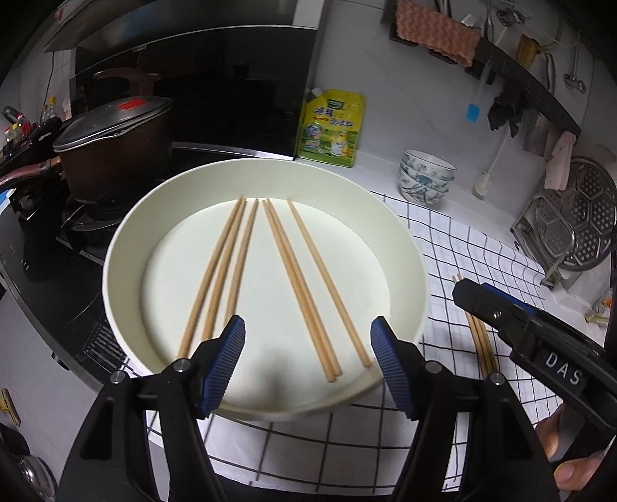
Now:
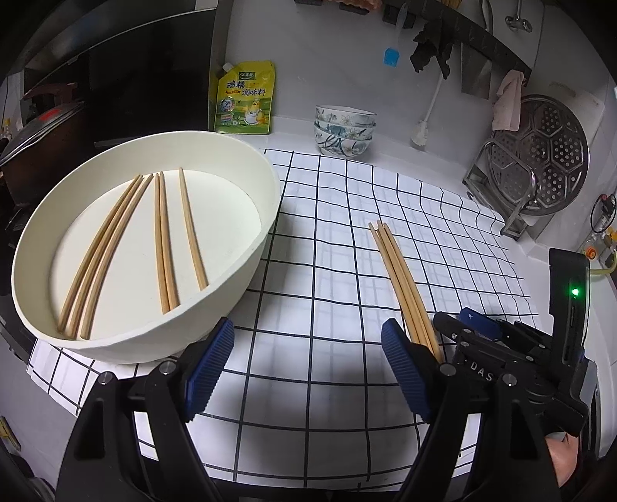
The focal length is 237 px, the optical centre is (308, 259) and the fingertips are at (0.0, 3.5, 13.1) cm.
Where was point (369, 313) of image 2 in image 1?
[458, 356]
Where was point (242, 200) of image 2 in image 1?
[361, 247]
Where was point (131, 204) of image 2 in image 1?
[244, 229]
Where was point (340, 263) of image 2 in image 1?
[437, 313]
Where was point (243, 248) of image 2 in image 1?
[376, 298]
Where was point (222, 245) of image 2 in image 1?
[358, 293]
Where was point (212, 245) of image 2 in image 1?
[349, 292]
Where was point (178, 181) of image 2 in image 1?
[290, 213]
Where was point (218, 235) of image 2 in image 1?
[351, 282]
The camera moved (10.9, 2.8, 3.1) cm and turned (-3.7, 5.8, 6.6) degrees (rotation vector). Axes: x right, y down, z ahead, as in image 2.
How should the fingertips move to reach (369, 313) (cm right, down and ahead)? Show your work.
Same point in image 1: (458, 356)
Lens distortion: too large to triangulate
Depth ≈ 21.9 cm
Right of the camera ≈ 5.9 cm
Down from the camera ≈ 5.3 cm
From the fingertips = (right, down, depth) - fingertips = (5.9, 5.3, 21.9) - (0.0, 3.5, 13.1) = (5.9, 1.8, 8.8) cm
Would the fingertips close on that exact spot? no
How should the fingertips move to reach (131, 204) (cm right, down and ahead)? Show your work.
Same point in image 1: (244, 229)
Lens distortion: too large to triangulate
Depth ≈ 22.0 cm
Right of the camera ≈ -21.2 cm
Down from the camera ≈ -6.6 cm
From the fingertips = (right, down, depth) - fingertips = (-21.2, -6.6, 22.0) - (0.0, 3.5, 13.1) = (-21.2, -10.1, 8.9) cm
Would the fingertips close on that exact spot? no
